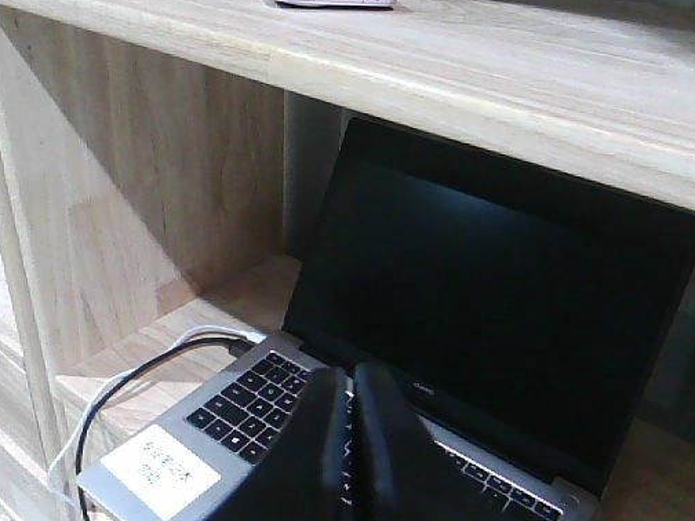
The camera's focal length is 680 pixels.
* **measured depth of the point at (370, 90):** 27.7 cm
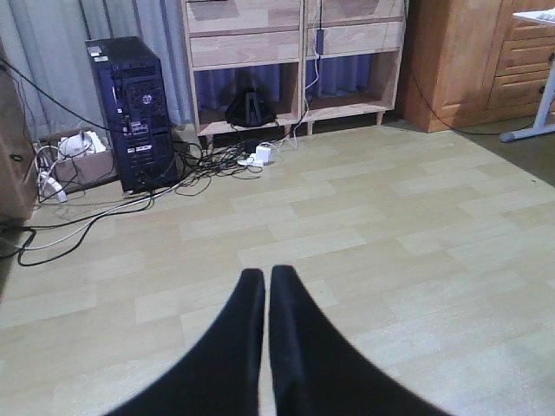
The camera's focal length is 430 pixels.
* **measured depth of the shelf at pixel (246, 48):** 211.4 cm
